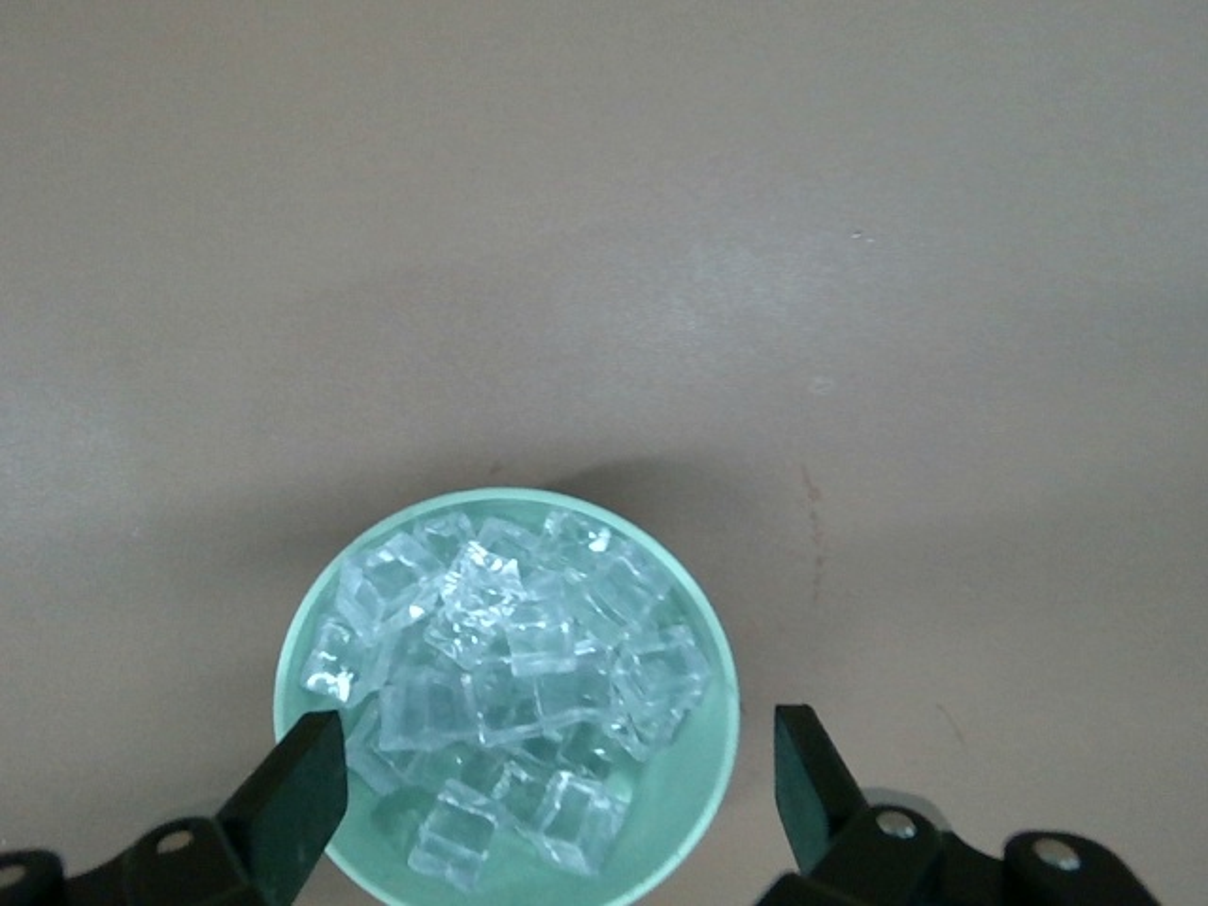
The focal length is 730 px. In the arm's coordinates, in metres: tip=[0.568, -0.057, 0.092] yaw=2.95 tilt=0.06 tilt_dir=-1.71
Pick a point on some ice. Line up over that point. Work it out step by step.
Ice: at (501, 701)
Where the gripper would land: (571, 638)
Gap right in the picture ≈ -0.022 m
Gap up in the picture ≈ -0.021 m
Picture right, in the arm's axes = (cos(yaw), sin(yaw)) = (cos(2.95), sin(2.95)) = (-0.982, 0.190)
Picture up, in the arm's axes = (-sin(yaw), cos(yaw)) = (-0.190, -0.982)
Move = gap right * picture right + gap up * picture up = -0.022 * (-0.982, 0.190) + (-0.021) * (-0.190, -0.982) = (0.026, 0.016) m
New position = tip + move = (0.568, -0.057) + (0.026, 0.016) = (0.594, -0.041) m
Distance to move = sqrt(0.026^2 + 0.016^2) = 0.031 m
Lined up before the move (within 0.02 m)? 0.031 >= 0.02, so no
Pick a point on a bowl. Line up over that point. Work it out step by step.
Bowl: at (689, 793)
Where the gripper would land: (571, 638)
Gap right in the picture ≈ 0.035 m
Gap up in the picture ≈ -0.045 m
Picture right, in the arm's axes = (cos(yaw), sin(yaw)) = (cos(2.95), sin(2.95)) = (-0.982, 0.190)
Picture up, in the arm's axes = (-sin(yaw), cos(yaw)) = (-0.190, -0.982)
Move = gap right * picture right + gap up * picture up = 0.035 * (-0.982, 0.190) + (-0.045) * (-0.190, -0.982) = (-0.026, 0.051) m
New position = tip + move = (0.568, -0.057) + (-0.026, 0.051) = (0.542, -0.006) m
Distance to move = sqrt((-0.026)^2 + 0.051^2) = 0.057 m
Lined up before the move (within 0.02 m)? 0.057 >= 0.02, so no
